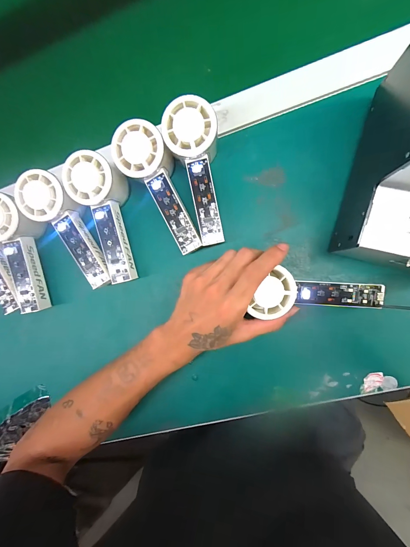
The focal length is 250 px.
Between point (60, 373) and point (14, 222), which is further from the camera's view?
point (60, 373)

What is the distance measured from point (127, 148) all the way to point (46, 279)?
0.209 m

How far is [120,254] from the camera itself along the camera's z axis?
0.302m

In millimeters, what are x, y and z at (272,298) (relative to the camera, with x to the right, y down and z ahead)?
(68, 26, 254)

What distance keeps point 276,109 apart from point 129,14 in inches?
20.06

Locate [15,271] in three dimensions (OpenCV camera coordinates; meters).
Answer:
(-0.245, -0.001, 0.322)

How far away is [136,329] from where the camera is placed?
13.54 inches

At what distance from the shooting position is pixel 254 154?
1.036 feet

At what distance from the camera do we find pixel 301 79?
0.311m

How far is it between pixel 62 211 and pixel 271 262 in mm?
247

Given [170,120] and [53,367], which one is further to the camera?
[53,367]

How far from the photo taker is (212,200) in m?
0.288

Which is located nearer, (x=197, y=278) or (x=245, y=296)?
(x=245, y=296)

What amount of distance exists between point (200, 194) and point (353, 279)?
204mm

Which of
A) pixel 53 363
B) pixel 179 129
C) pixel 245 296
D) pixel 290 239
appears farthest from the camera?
pixel 53 363

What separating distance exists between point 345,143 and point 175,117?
0.628 feet

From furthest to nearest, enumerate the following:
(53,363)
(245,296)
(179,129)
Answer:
(53,363)
(179,129)
(245,296)

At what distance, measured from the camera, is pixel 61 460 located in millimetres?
270

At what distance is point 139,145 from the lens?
0.903 ft

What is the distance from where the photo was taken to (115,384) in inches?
11.13

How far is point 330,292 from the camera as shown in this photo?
270mm

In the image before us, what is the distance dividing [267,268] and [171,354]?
0.143m

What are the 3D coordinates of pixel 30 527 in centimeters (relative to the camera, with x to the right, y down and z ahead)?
(-17.5, 25.5, 23.4)
